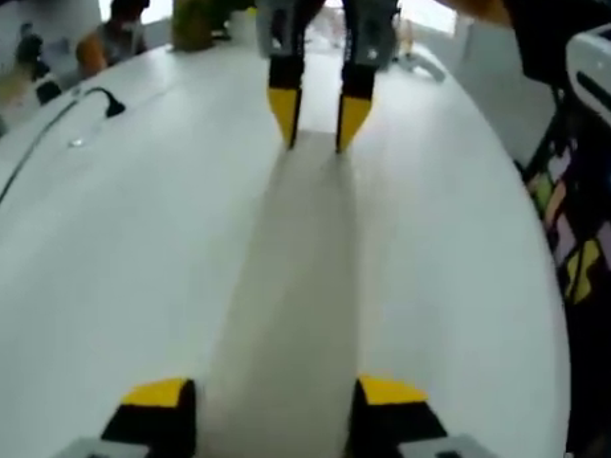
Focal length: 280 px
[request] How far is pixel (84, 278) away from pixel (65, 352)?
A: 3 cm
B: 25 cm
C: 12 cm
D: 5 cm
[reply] D
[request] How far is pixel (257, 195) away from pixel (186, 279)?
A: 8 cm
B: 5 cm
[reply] A
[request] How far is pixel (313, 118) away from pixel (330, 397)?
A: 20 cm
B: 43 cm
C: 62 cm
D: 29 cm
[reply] D
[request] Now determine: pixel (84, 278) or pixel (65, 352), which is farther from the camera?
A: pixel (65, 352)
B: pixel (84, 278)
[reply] B
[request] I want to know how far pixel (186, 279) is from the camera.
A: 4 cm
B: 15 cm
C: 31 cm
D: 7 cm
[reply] B
